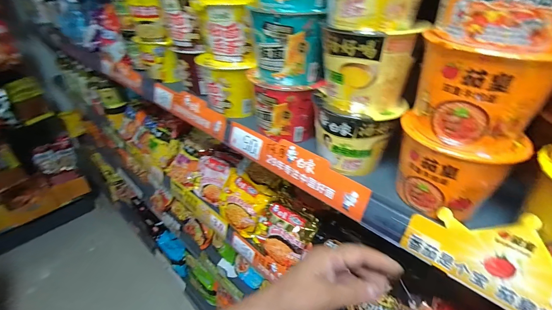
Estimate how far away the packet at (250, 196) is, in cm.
77.4
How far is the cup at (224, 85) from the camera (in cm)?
59.1
